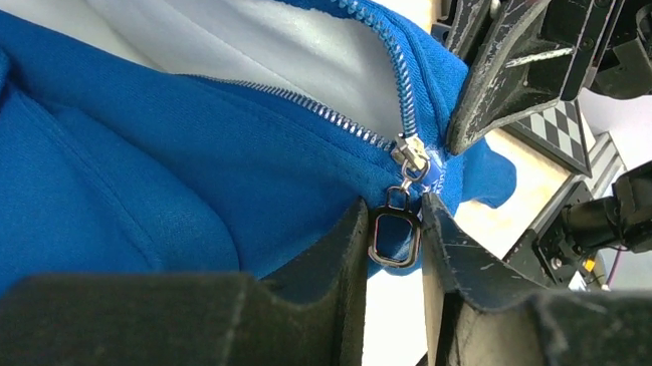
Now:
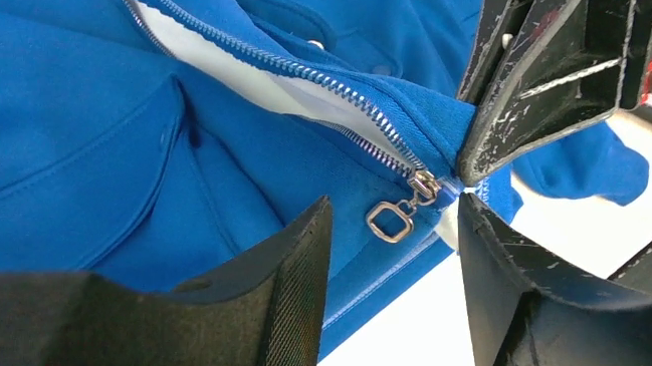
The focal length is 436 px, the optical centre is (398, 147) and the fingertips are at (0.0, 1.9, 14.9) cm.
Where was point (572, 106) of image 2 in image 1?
[523, 92]
